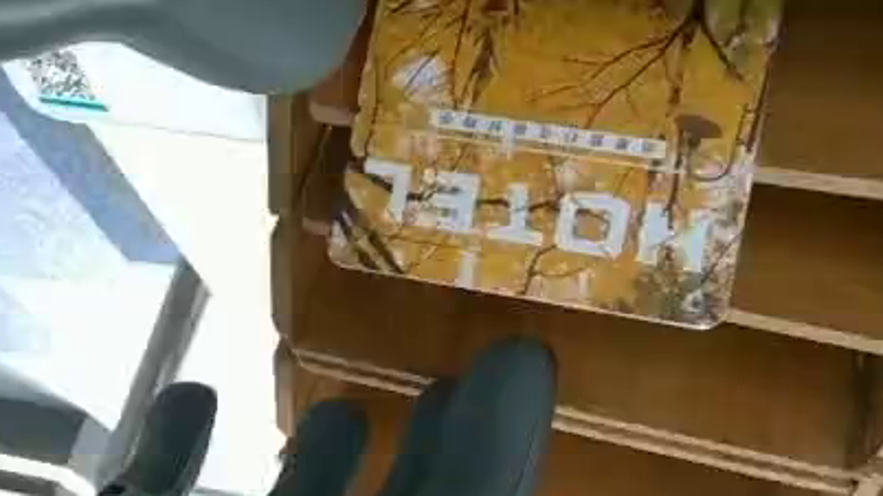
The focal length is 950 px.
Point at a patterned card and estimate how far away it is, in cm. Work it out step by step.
Location: (552, 152)
Endpoints: (364, 79), (753, 147)
Apparent size = sqrt((753 - 364)**2 + (147 - 79)**2) = 395 px
Physical size ~ 5.2 cm
Distance = focal length * physical size / apparent size = 950 * 5.2 / 395 = 12.5 cm
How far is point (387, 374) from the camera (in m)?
0.17
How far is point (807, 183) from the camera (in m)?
0.12
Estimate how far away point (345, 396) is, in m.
0.21
